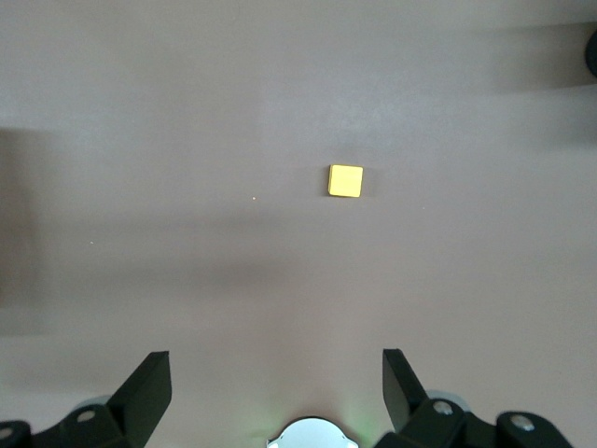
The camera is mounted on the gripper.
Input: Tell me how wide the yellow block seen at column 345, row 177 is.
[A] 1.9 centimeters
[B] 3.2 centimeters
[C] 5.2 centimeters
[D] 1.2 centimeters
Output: C
